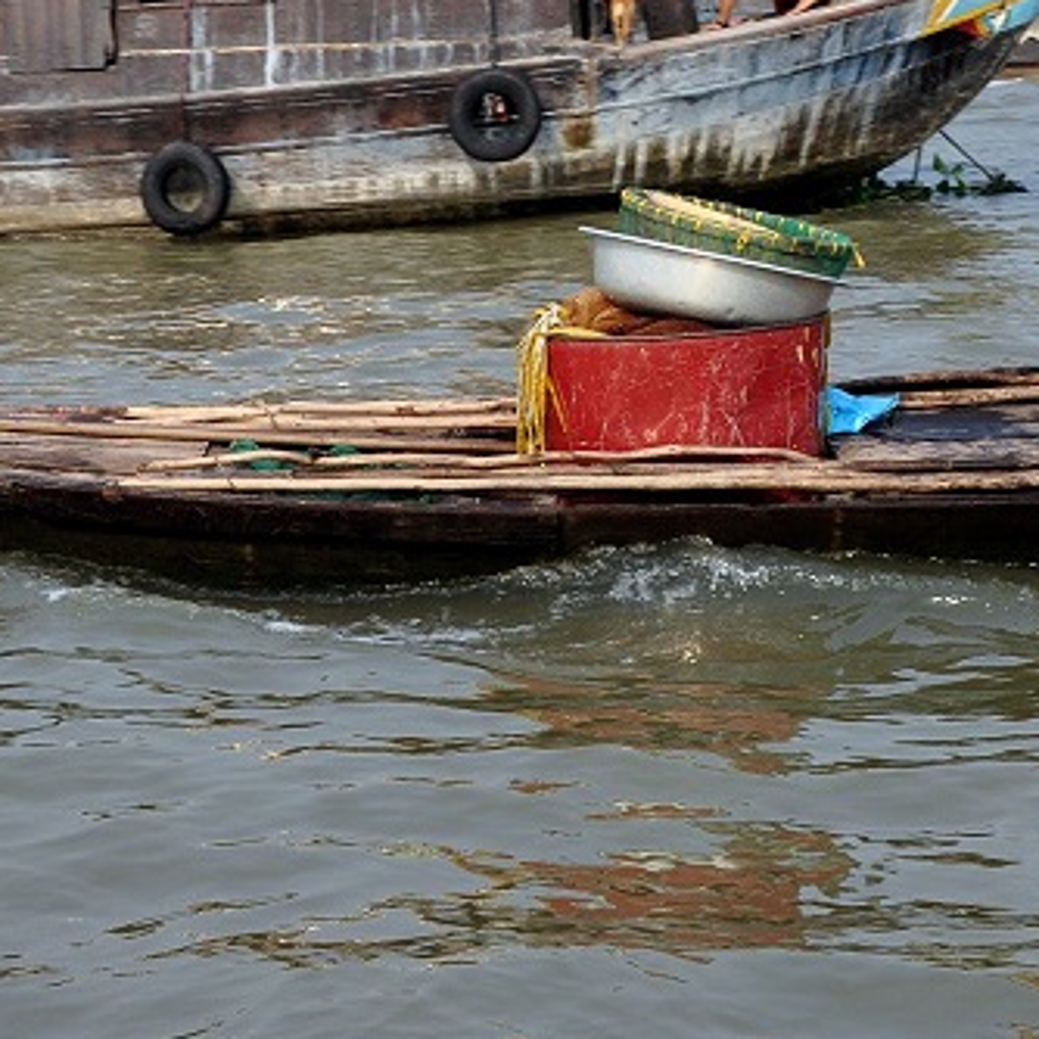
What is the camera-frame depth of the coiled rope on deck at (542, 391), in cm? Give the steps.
Edges: (583, 323), (517, 451)
Real size across the view ≈ 34.5 cm
Size in pixels = sqrt((583 - 517)^2 + (451 - 323)^2) = 144 px
Focal length ≈ 2540 px
Distance = focal length * real size / size in pixels = 2540 * 34.5 / 144 = 608.5 cm
